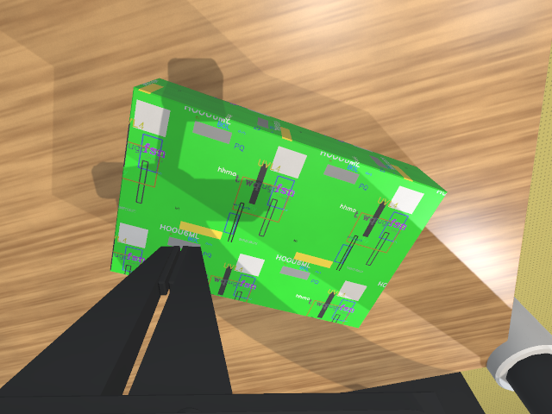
Relative to the fingertips, the closer of the box near [266, 204] and the spot at [373, 159] is the box near [266, 204].
Relative to the fingertips, the closer of the spot at [241, 47] and the spot at [271, 203] is the spot at [271, 203].
